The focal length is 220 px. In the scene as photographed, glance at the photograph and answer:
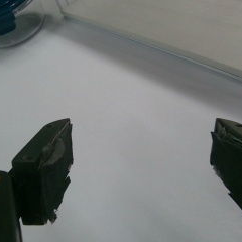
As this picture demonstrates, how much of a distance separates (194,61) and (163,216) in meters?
0.183

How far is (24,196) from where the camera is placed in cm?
7.1

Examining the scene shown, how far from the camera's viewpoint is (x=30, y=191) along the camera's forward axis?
0.231 feet

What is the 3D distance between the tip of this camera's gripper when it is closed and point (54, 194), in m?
0.052

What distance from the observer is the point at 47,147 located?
7.7 cm

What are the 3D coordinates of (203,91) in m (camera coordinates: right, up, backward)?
(0.092, 0.034, -0.245)

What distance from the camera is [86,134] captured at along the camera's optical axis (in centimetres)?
25.0

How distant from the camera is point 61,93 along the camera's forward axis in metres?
0.298

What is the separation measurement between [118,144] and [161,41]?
0.150 m

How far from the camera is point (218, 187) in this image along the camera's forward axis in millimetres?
186

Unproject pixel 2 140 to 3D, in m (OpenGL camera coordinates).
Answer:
(-0.148, -0.025, -0.275)

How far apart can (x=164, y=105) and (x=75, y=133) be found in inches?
4.20

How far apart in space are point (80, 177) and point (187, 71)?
6.88 inches

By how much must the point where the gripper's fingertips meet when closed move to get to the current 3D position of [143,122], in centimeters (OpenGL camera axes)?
(1.5, 0.5, -12.9)

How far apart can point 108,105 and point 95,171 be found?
0.084 m

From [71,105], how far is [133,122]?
0.089 m

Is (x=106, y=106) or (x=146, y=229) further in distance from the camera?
(x=106, y=106)

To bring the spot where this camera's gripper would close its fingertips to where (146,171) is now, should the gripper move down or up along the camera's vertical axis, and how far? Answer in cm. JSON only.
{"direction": "down", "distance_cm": 4.2}

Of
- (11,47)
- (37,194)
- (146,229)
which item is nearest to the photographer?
(37,194)

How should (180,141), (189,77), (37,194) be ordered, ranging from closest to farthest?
(37,194)
(180,141)
(189,77)

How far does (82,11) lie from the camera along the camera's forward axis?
38.0 cm

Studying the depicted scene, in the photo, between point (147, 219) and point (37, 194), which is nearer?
point (37, 194)

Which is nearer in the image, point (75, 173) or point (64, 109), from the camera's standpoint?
point (75, 173)

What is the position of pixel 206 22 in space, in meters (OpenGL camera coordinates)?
(0.112, 0.129, -0.284)

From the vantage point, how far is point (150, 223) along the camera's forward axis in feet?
0.602

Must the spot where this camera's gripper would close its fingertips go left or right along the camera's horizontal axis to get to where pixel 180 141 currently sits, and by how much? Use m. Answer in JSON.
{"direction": "right", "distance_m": 0.049}

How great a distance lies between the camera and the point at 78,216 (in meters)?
0.201
